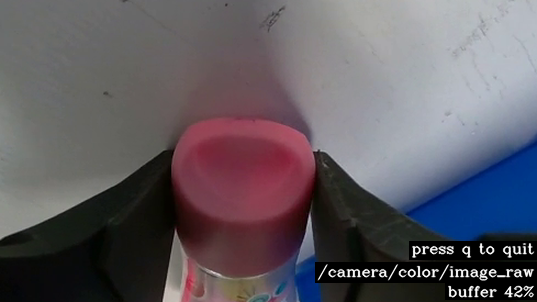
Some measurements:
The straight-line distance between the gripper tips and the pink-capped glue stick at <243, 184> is 2.9cm.
